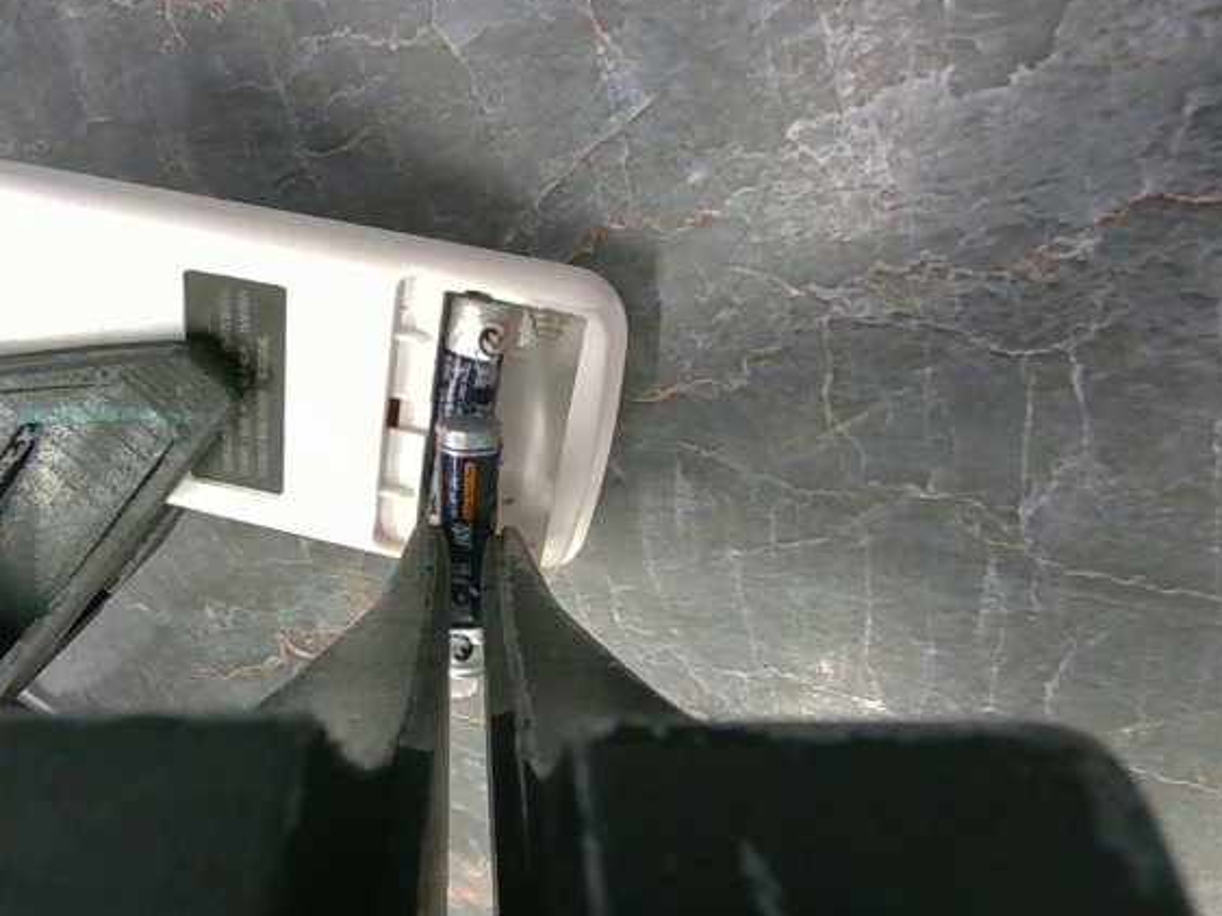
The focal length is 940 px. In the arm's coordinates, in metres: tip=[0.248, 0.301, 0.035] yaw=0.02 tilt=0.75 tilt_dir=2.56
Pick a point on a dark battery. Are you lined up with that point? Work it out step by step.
Dark battery: pixel (463, 435)
Spot straight below the gripper: (507, 518)
Error right in the picture ≈ 0.000 m
Error up in the picture ≈ 0.021 m
Picture right, in the arm's axes = (cos(yaw), sin(yaw)) = (cos(0.02), sin(0.02)) = (1.000, 0.020)
Picture up, in the arm's axes = (-sin(yaw), cos(yaw)) = (-0.020, 1.000)
Move = error right × picture right + error up × picture up = 0.000 × (1.000, 0.020) + 0.021 × (-0.020, 1.000) = (0.000, 0.021) m
Target = tip + move = (0.248, 0.301) + (0.000, 0.021) = (0.248, 0.322) m
Length of the move = √(0.000² + 0.021²) = 0.021 m
Lined up (within 0.02 m)? 0.021 ≥ 0.02, so no
